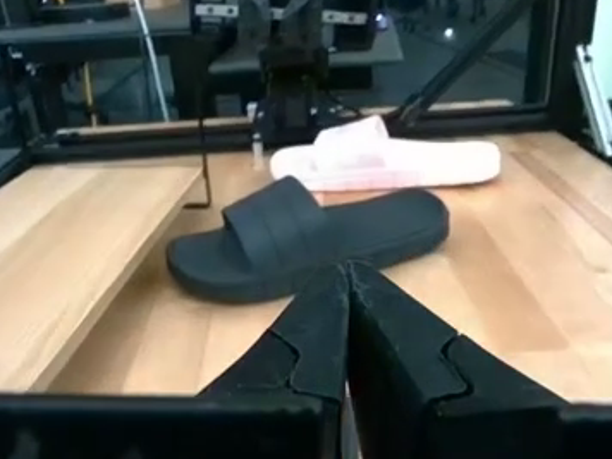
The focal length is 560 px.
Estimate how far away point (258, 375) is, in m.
0.063
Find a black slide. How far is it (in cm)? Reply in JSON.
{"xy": [306, 239], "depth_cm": 41.7}
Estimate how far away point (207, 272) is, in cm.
42.2
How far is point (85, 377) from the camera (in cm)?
35.7
